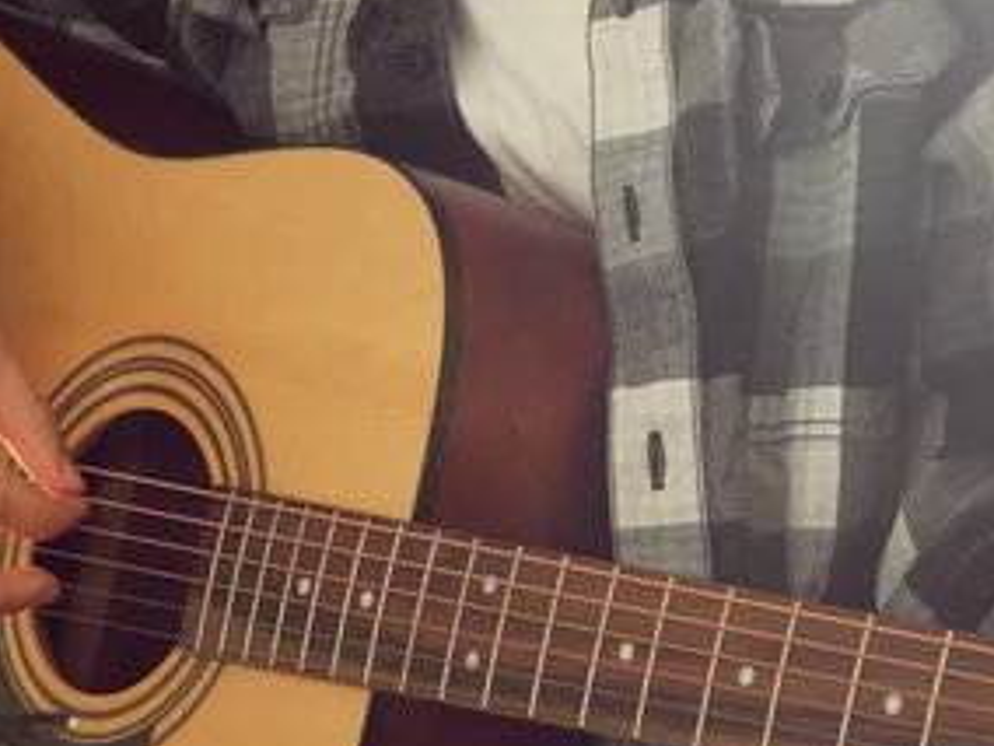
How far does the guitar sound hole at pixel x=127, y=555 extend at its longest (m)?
approx. 0.116 metres
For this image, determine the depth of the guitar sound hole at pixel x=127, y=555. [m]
approx. 1.164 metres
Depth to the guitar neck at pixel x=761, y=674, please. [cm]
approx. 98.2 centimetres
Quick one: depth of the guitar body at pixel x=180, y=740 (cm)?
approx. 112.8 centimetres
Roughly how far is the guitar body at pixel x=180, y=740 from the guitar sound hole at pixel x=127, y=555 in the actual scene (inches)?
approx. 3.3 inches
